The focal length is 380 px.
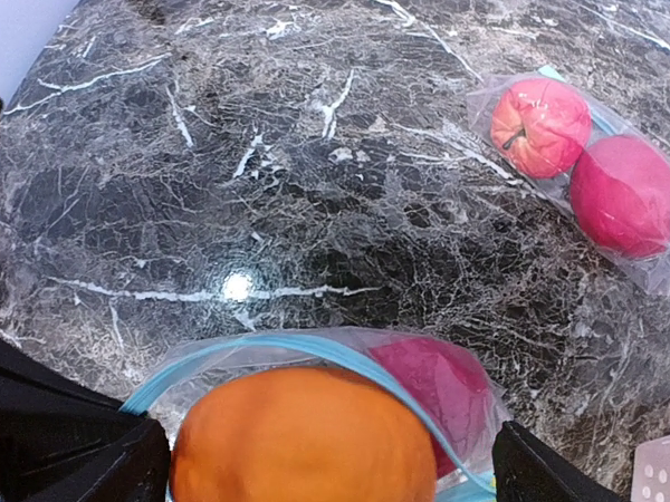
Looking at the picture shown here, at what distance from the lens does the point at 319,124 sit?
0.276 m

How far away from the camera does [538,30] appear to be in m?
0.283

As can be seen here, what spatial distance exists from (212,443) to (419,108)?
0.848 feet

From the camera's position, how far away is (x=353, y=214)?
251 mm

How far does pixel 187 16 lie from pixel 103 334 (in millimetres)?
338

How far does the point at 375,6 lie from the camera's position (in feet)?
1.020

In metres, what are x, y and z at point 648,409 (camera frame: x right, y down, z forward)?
(0.213, 0.107, 0.184)

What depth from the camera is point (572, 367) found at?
7.98 inches

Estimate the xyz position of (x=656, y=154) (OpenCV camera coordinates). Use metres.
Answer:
(0.182, -0.055, 0.159)

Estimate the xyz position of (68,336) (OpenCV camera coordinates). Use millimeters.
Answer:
(-215, 69, 253)

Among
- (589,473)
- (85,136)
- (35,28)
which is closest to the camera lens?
(589,473)

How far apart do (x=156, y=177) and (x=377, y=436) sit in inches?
10.61

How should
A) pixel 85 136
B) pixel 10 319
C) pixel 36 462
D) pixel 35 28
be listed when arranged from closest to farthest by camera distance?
pixel 36 462
pixel 10 319
pixel 85 136
pixel 35 28

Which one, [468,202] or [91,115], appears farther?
[91,115]

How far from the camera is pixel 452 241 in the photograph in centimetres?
23.7

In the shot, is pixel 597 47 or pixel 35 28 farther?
pixel 35 28

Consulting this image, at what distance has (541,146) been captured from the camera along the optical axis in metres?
0.198

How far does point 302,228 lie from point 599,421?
0.237 m

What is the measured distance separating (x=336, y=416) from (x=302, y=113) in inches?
9.57

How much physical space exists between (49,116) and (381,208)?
390 millimetres

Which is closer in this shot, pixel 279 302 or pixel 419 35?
pixel 279 302

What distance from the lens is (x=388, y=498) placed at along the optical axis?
82 mm

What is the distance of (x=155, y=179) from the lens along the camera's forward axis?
0.926 feet
